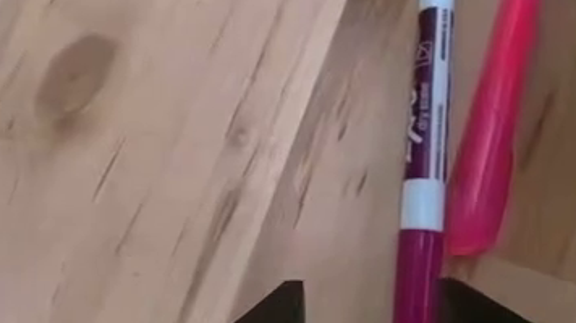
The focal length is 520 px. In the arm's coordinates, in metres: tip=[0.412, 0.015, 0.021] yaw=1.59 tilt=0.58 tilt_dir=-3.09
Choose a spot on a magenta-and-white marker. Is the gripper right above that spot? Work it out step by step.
Magenta-and-white marker: at (415, 196)
Spot straight below the gripper: (368, 305)
Gap right in the image ≈ 0.012 m
Gap up in the image ≈ 0.027 m
Image right, in the arm's axes = (cos(yaw), sin(yaw)) = (cos(1.59), sin(1.59)) = (-0.019, 1.000)
Image up, in the arm's axes = (-sin(yaw), cos(yaw)) = (-1.000, -0.019)
Move = gap right * image right + gap up * image up = 0.012 * (-0.019, 1.000) + 0.027 * (-1.000, -0.019) = (-0.027, 0.011) m
Target = tip + move = (0.412, 0.015) + (-0.027, 0.011) = (0.385, 0.026) m
Distance to move = sqrt((-0.027)^2 + 0.011^2) = 0.029 m
Lined up (within 0.02 m)? 0.029 >= 0.02, so no
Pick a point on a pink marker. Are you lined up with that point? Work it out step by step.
Pink marker: at (492, 104)
Spot straight below the gripper: (368, 305)
Gap right in the image ≈ 0.033 m
Gap up in the image ≈ 0.052 m
Image right, in the arm's axes = (cos(yaw), sin(yaw)) = (cos(1.59), sin(1.59)) = (-0.019, 1.000)
Image up, in the arm's axes = (-sin(yaw), cos(yaw)) = (-1.000, -0.019)
Move = gap right * image right + gap up * image up = 0.033 * (-0.019, 1.000) + 0.052 * (-1.000, -0.019) = (-0.053, 0.032) m
Target = tip + move = (0.412, 0.015) + (-0.053, 0.032) = (0.359, 0.047) m
Distance to move = sqrt((-0.053)^2 + 0.032^2) = 0.062 m
Lined up (within 0.02 m)? 0.062 >= 0.02, so no
